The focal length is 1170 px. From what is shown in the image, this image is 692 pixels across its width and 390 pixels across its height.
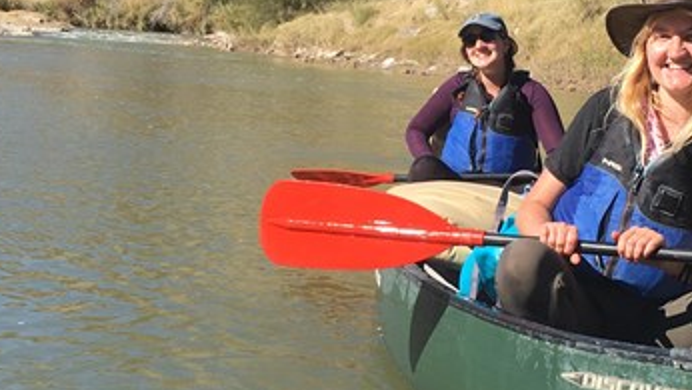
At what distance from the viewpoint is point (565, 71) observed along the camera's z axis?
22.8 metres

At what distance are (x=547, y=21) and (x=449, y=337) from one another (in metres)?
21.9

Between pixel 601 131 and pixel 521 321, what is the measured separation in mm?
644

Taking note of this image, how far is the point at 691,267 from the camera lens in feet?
11.2

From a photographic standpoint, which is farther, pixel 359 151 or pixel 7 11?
pixel 7 11

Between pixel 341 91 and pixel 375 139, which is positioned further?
pixel 341 91

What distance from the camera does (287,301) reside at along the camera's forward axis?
5.74 meters

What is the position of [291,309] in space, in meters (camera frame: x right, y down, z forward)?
(-0.26, 0.55, 5.61)

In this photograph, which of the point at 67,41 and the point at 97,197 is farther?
the point at 67,41

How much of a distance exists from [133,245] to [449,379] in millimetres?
3256

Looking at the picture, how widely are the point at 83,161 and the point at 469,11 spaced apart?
68.0 ft

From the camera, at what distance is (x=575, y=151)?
3.50m

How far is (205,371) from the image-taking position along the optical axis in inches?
180

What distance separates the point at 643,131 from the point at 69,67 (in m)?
19.2

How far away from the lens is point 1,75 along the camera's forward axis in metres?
18.2

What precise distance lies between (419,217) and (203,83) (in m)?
16.2

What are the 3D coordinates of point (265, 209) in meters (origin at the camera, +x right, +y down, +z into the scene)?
(-0.30, 0.05, 4.28)

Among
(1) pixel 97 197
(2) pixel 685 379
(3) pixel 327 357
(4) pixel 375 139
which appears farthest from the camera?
(4) pixel 375 139

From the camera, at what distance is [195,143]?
37.4 ft

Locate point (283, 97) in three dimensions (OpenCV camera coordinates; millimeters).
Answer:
(-945, -1471, 17714)

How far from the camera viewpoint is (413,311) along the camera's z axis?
13.8ft

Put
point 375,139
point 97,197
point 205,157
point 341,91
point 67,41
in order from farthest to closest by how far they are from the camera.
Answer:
point 67,41 > point 341,91 > point 375,139 > point 205,157 > point 97,197

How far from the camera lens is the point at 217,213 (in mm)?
7779
